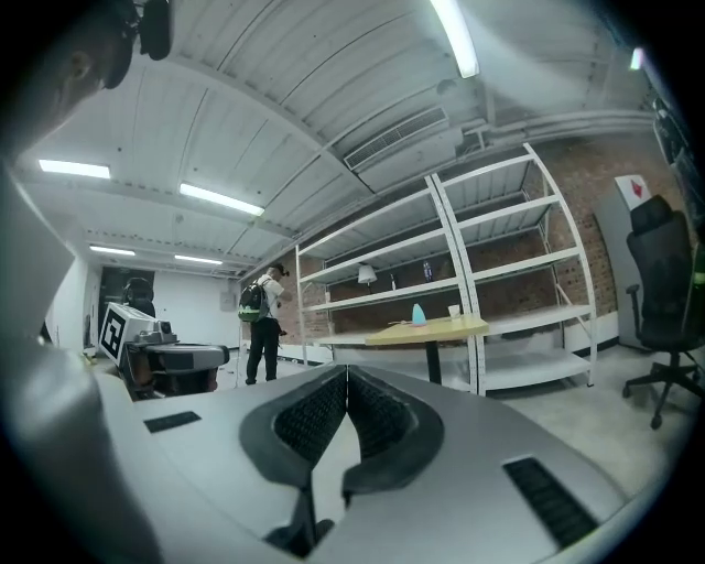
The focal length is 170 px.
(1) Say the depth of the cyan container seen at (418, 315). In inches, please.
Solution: about 38.3 inches
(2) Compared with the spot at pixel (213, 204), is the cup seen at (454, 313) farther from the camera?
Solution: no
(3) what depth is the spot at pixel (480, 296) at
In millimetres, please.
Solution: about 1507 millimetres
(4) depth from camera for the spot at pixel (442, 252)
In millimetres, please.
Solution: about 1762 millimetres
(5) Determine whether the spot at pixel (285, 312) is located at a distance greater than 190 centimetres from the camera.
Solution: yes
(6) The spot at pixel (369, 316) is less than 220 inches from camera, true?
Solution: yes
